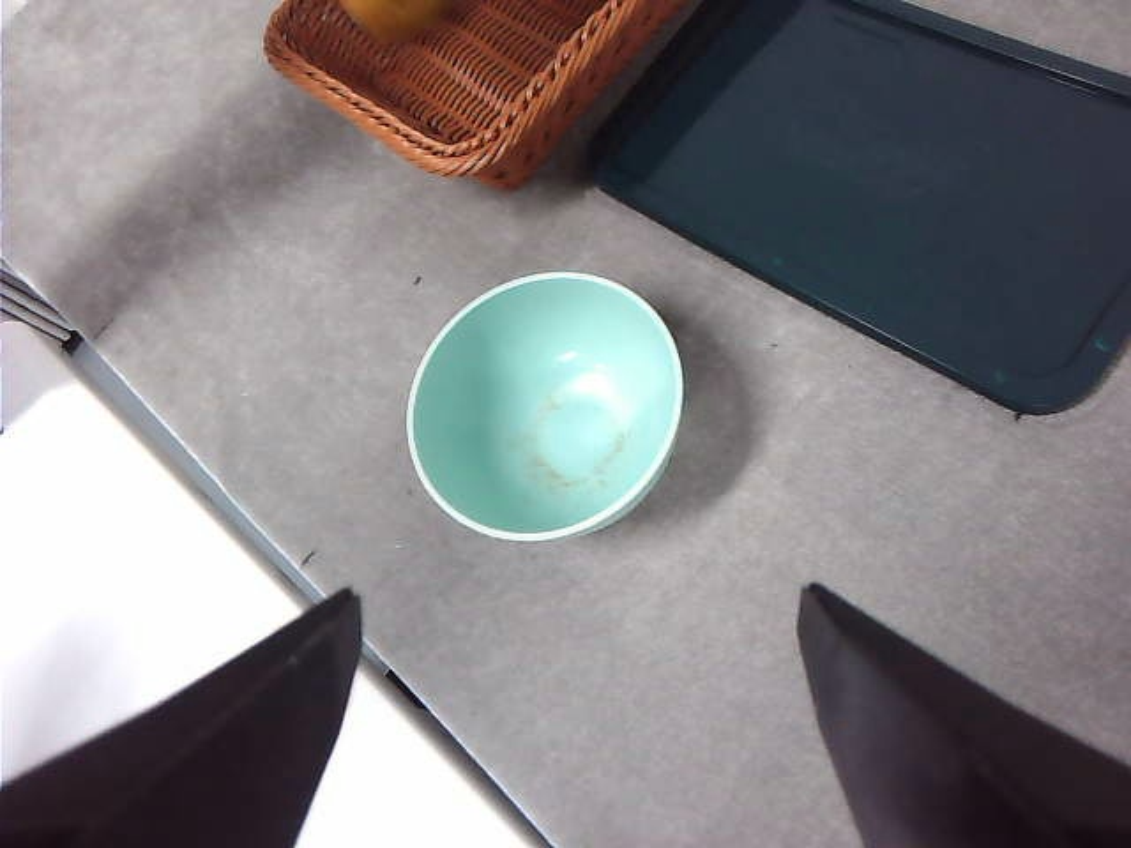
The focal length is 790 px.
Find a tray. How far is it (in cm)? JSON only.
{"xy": [884, 177], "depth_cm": 38.1}
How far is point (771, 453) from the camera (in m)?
0.35
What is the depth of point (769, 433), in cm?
35.7
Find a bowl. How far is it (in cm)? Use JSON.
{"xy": [545, 403], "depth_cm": 38.9}
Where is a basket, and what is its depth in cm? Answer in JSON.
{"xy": [469, 73], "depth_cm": 47.6}
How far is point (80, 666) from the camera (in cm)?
41.2
